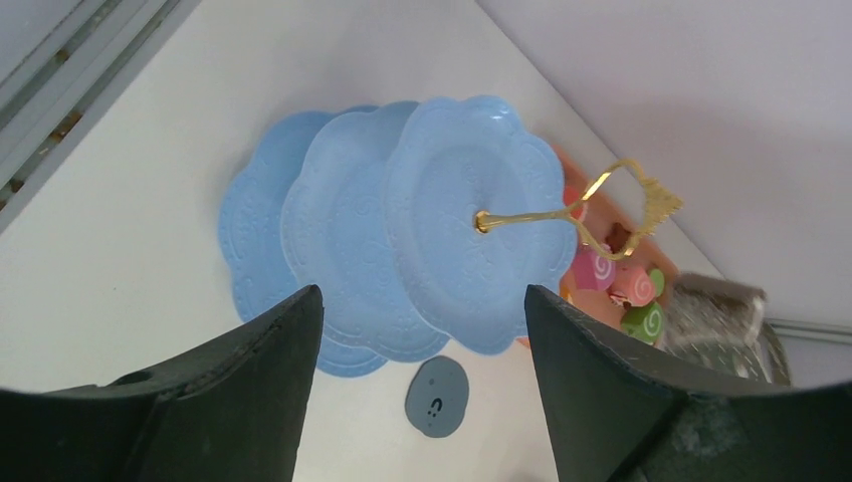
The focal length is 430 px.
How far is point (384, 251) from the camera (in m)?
0.34
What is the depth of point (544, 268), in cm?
29.6
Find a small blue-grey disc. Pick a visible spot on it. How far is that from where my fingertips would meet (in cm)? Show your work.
Where the fingertips would meet: at (423, 293), depth ~ 14.9 cm
Small blue-grey disc: at (439, 391), depth ~ 48.8 cm
Ahead = object depth - fingertip depth = 48.8 - 14.9 = 33.9 cm
Right of the fingertips ~ 1.4 cm
Down from the fingertips ~ 15.1 cm
Total distance = sqrt(ahead**2 + right**2 + down**2) = sqrt(33.9**2 + 1.4**2 + 15.1**2) = 37.1 cm
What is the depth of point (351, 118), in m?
0.31
